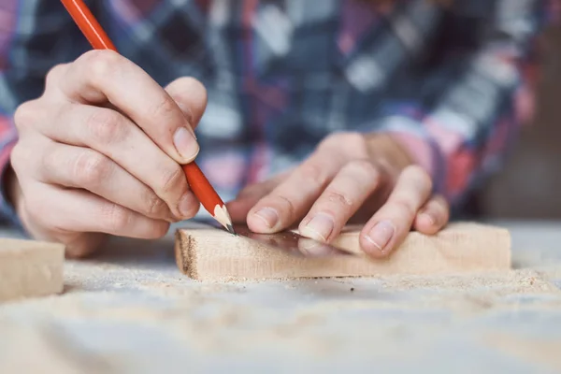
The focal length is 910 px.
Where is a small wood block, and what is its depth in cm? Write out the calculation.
Location: (284, 265)
Endpoints: (178, 259), (509, 251)
Apparent size = √((509 − 178)² + (259 − 251)²) = 331 px
Actual size ≈ 16.0 cm
Distance = focal length × actual size ÷ apparent size = 910 × 16.0 ÷ 331 = 44.0 cm
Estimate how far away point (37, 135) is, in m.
0.448
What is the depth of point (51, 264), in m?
0.384
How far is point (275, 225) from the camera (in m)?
0.435
